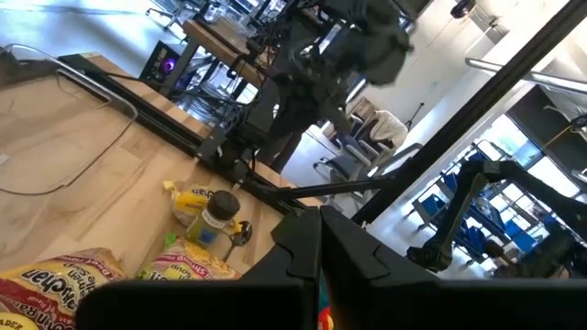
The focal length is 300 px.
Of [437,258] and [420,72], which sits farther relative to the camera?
[420,72]

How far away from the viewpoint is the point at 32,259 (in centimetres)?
31.5

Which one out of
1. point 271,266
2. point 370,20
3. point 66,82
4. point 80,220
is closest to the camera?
point 271,266

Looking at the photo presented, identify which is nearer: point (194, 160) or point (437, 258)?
point (194, 160)

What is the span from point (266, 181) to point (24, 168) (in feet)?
1.554

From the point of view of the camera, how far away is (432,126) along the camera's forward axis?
398.3 centimetres

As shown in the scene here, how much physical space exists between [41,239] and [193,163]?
13.33 inches

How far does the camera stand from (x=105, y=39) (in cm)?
281.4

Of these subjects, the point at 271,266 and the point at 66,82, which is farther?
the point at 66,82

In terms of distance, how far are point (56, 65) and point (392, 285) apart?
744mm

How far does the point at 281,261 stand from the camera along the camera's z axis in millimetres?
65

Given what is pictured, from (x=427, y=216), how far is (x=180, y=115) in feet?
14.089

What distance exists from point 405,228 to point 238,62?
3239 mm

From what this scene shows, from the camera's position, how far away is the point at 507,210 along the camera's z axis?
14.443 feet

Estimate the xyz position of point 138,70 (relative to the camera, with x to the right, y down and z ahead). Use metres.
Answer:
(-1.482, -0.923, 2.781)

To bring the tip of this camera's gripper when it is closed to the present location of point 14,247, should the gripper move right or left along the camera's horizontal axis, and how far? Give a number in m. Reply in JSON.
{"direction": "left", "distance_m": 0.309}

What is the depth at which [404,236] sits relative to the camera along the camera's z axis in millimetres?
3766

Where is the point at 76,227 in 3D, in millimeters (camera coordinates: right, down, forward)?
(-276, 76, 372)

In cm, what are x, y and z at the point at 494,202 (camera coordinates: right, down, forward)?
(299.0, 51.3, 441.1)

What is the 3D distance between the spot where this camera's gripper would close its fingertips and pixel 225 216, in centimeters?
33.9

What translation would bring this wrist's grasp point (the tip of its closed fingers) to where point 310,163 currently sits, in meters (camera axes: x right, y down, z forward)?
(0.164, -0.068, 3.297)

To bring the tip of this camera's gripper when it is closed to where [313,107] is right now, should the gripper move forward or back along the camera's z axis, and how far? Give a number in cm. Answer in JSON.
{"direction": "forward", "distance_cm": 33.9}

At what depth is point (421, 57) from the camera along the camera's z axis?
417.6 cm

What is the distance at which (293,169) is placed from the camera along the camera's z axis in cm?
299.3

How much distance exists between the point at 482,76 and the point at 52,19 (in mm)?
4703

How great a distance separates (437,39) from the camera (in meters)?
4.109

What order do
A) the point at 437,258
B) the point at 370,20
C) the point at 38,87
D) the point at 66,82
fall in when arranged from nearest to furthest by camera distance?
the point at 370,20 < the point at 38,87 < the point at 66,82 < the point at 437,258
